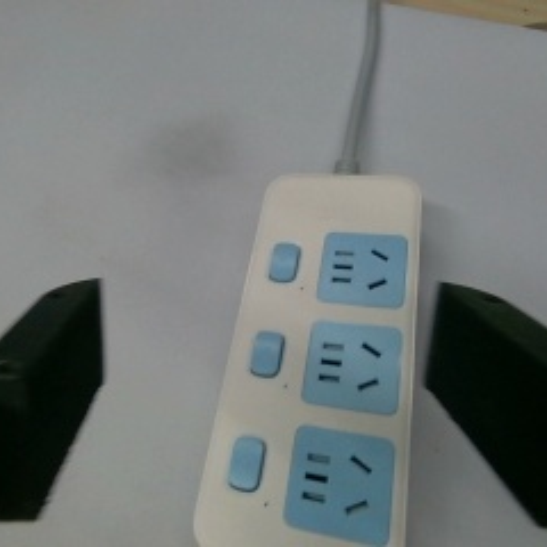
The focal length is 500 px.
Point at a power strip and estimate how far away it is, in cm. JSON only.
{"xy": [306, 472], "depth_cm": 17.0}
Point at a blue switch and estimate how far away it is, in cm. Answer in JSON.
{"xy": [247, 447], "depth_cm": 17.8}
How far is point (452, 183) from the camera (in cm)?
24.3
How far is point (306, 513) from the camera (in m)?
0.163
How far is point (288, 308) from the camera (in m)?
0.201
